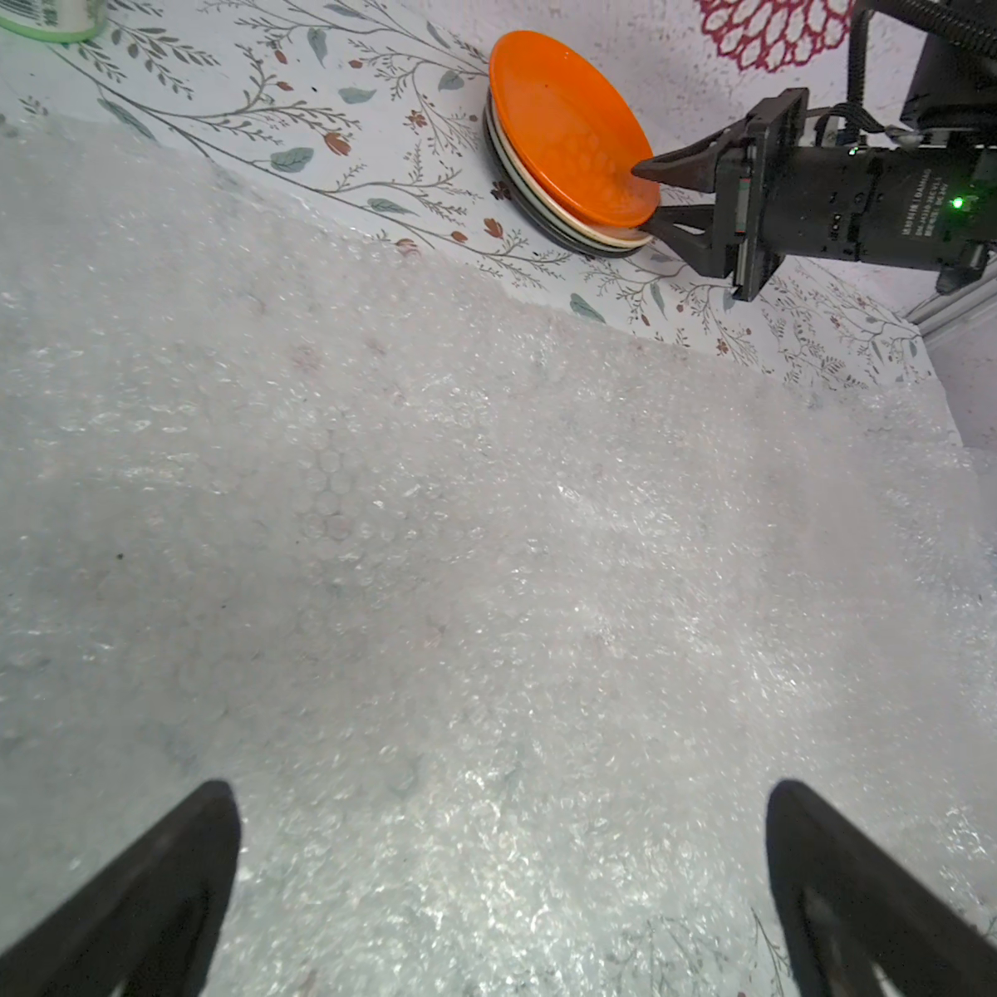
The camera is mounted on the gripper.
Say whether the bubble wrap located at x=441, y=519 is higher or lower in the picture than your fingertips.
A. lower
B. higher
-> B
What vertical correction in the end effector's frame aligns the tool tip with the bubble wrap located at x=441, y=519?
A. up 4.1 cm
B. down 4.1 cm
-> B
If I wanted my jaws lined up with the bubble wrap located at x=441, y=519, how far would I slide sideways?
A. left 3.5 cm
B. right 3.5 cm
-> A
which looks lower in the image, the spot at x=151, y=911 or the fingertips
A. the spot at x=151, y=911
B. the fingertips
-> A
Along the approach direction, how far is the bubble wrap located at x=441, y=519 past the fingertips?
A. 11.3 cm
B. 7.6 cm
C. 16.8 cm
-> C
